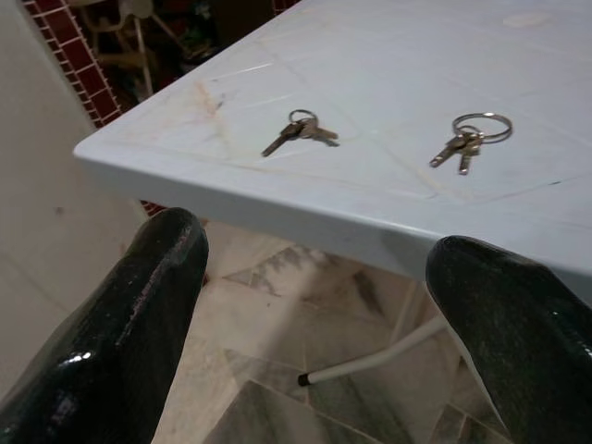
Comparing the spot at pixel (549, 162) and the spot at pixel (360, 402), the more distant object is the spot at pixel (360, 402).
A straight line from the spot at pixel (388, 388) to the spot at pixel (487, 156) would be 73.7 centimetres long.
The range from the camera to the spot at pixel (252, 148) is 33.9 centimetres.
The range from the camera to the spot at pixel (487, 156) is 27.0 centimetres.
